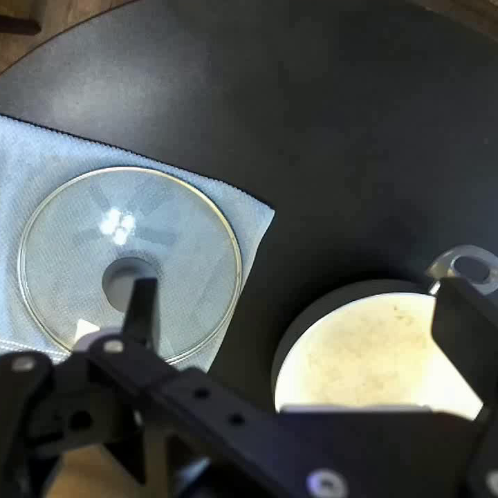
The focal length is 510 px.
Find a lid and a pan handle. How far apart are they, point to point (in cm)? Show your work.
Lid: pixel (128, 223), depth ≈ 59.1 cm
Pan handle: pixel (496, 279), depth ≈ 57.3 cm
Gap in the image plane ≈ 42.3 cm
Depth gap = 59.1 - 57.3 = 1.8 cm
Distance = √(gap in the image plane² + depth gap²) = √(42.3² + 1.8²) = 42.3 cm
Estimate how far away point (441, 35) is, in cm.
53.5
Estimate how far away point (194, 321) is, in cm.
64.1
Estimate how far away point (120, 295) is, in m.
0.560
